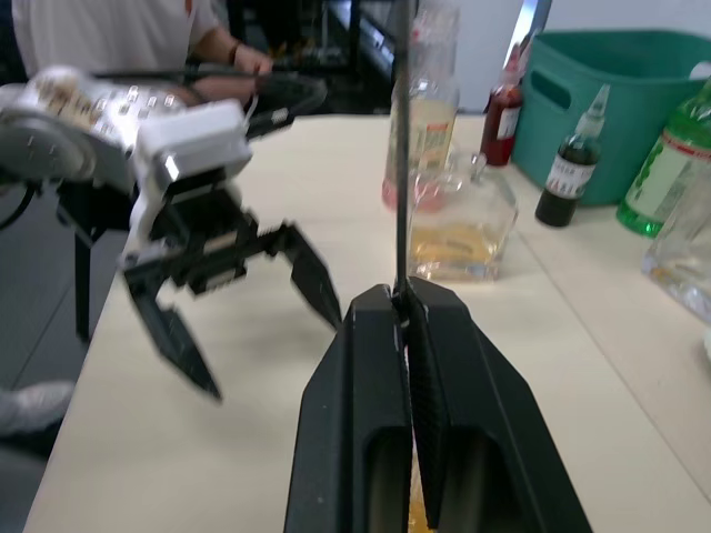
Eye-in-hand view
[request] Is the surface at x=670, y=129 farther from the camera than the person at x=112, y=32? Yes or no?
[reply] No.
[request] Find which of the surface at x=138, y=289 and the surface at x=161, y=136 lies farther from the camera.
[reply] surface at x=138, y=289
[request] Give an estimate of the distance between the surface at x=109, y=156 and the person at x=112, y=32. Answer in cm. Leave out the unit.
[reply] 73.8
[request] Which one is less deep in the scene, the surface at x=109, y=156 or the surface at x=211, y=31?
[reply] surface at x=109, y=156
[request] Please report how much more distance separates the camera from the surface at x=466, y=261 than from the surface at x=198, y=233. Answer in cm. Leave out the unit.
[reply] 15.5
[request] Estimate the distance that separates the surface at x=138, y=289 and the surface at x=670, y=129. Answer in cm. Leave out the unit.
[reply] 47.8
